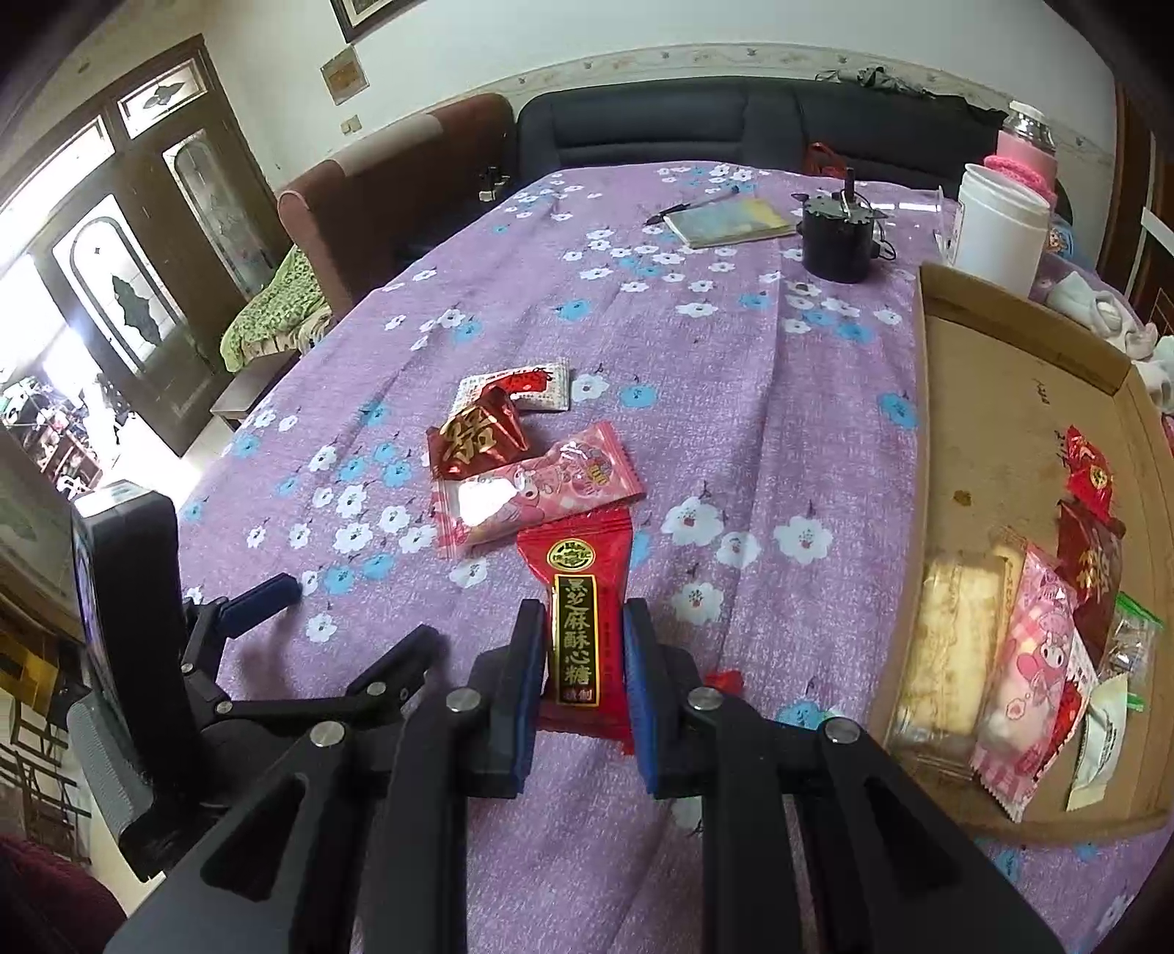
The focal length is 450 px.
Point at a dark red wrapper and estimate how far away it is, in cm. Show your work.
Pixel: (483, 439)
Endpoints: (428, 450), (519, 418)
Apparent size = sqrt((519 - 428)^2 + (450 - 418)^2) = 96 px
True size ≈ 4.9 cm
Distance from the camera = focal length * true size / apparent size = 450 * 4.9 / 96 = 23.0 cm
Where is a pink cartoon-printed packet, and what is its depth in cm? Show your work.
Pixel: (585, 472)
Endpoints: (435, 525), (626, 455)
Apparent size = sqrt((626 - 435)^2 + (525 - 455)^2) = 203 px
True size ≈ 9.6 cm
Distance from the camera = focal length * true size / apparent size = 450 * 9.6 / 203 = 21.3 cm
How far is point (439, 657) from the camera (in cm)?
18.1
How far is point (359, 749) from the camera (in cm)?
6.7
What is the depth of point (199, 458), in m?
2.002
